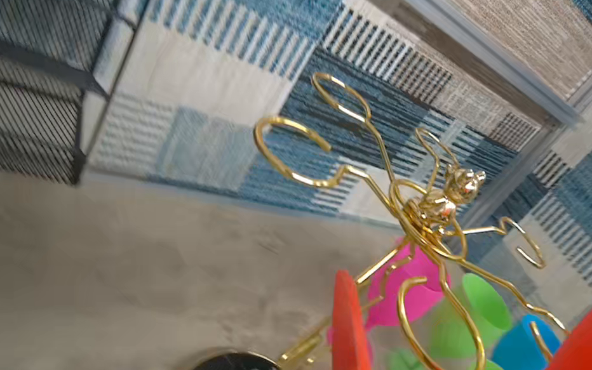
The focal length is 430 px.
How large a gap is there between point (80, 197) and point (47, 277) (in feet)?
0.374

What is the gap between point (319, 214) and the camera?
0.812 meters

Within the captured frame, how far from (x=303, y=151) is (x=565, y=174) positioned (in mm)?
553

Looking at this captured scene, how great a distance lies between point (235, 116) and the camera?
0.629 m

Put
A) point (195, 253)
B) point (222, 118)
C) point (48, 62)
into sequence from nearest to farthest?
1. point (48, 62)
2. point (195, 253)
3. point (222, 118)

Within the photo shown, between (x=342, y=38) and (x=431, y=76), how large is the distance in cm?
17.7

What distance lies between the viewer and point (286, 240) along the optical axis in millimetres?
672

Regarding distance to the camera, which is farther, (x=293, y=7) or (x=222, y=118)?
(x=222, y=118)

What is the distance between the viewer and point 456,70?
0.681 metres

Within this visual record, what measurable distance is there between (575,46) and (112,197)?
30.61 inches

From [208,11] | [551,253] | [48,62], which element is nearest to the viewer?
[48,62]

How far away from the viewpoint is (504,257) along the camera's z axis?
89.1cm

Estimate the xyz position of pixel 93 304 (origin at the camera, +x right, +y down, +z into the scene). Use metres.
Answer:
(-0.191, 0.111, 0.458)

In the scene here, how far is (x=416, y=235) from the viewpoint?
0.263 m

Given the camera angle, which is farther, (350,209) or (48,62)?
(350,209)

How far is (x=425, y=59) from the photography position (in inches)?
25.69

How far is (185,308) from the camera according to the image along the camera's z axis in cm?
50.1

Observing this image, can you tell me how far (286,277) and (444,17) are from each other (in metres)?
0.394

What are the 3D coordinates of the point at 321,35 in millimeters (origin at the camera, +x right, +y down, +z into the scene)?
(39, -185, 583)

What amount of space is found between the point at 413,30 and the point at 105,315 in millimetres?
508

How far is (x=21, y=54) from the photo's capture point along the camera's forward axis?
476 millimetres

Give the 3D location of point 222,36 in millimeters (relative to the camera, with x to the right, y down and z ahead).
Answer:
(-82, -167, 553)

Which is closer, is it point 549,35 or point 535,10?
point 535,10
